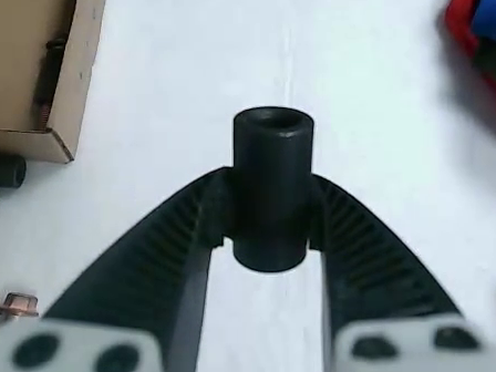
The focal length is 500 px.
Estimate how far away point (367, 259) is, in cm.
9.9
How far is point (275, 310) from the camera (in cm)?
28.7
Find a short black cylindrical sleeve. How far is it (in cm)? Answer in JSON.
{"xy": [272, 186], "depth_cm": 12.5}
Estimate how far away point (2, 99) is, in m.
0.309
